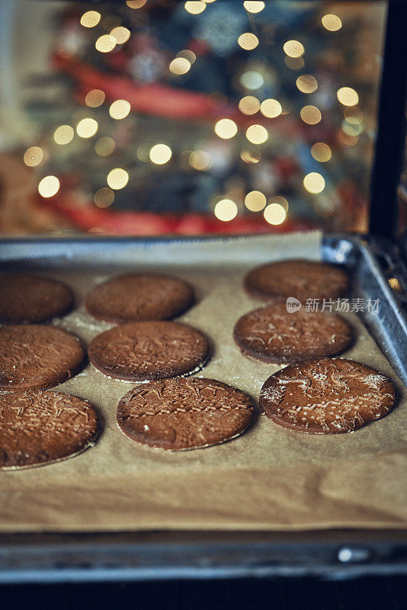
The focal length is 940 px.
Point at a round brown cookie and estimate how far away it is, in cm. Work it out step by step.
Pixel: (184, 412)
Edges: (117, 415), (251, 411)
Span in pixels = √((251 - 117)² + (415 - 411)²) = 134 px
Real span ≈ 8.5 cm
Distance from the camera = focal length · real span / span in pixels = 940 · 8.5 / 134 = 59.6 cm
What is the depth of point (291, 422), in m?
0.59
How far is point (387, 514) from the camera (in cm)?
51.6
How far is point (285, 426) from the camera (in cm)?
59.0
